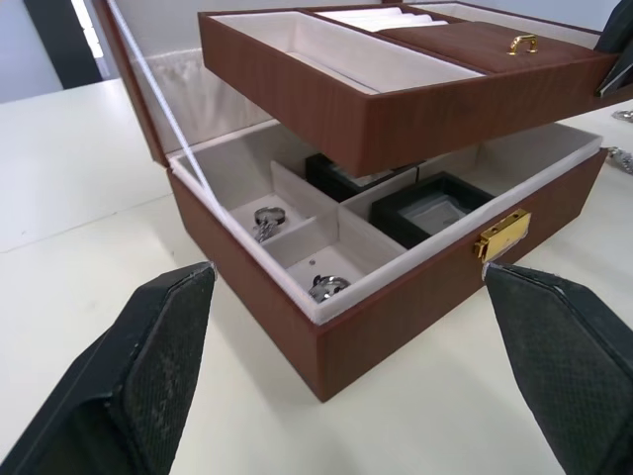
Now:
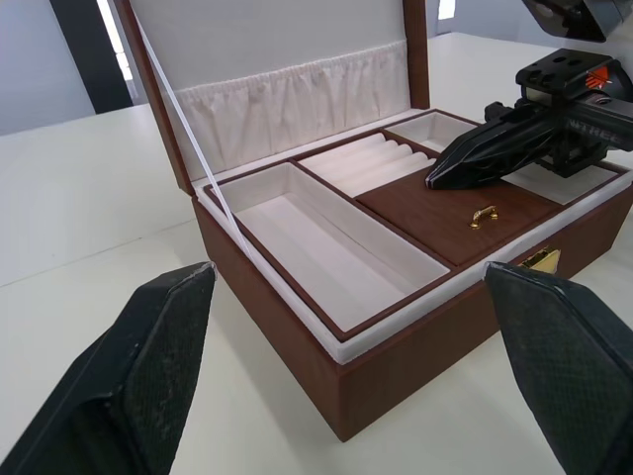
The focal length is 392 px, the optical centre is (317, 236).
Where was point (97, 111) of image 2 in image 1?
[64, 86]
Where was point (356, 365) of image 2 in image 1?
[333, 325]
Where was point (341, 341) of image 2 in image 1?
[318, 302]
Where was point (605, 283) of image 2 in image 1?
[576, 247]
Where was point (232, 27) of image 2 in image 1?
out of view
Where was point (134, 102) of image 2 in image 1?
[104, 78]
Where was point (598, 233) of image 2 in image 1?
[569, 197]
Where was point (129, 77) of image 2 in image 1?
[99, 54]
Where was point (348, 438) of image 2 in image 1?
[327, 399]
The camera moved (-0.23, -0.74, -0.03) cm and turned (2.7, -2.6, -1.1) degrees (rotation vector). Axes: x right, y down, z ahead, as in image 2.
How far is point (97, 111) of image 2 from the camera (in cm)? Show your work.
Same point in image 1: (64, 86)
Lens distortion: small
Corrected for the turn = (64, 86) rotated by (-2.7, 2.6, 1.1) degrees = (95, 106)
Shift in y = 106 - 111 = -5 px, too small to triangulate
Depth ≈ 73.3 cm
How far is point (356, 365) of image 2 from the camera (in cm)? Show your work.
Same point in image 1: (333, 325)
Lens distortion: small
Corrected for the turn = (333, 325) rotated by (-2.7, 2.6, 1.1) degrees = (349, 345)
Shift in y = 345 - 365 = -20 px
Pixels from centre = 345 - 236 = 109 px
Depth = (focal length × move down - pixels from centre × move ahead) / shift = (392 × (-0.74) - 109 × (-0.03)) / (-20) = (-290.08 - (-3.27)) / (-20) = -286.81 / (-20) = 14.3 cm
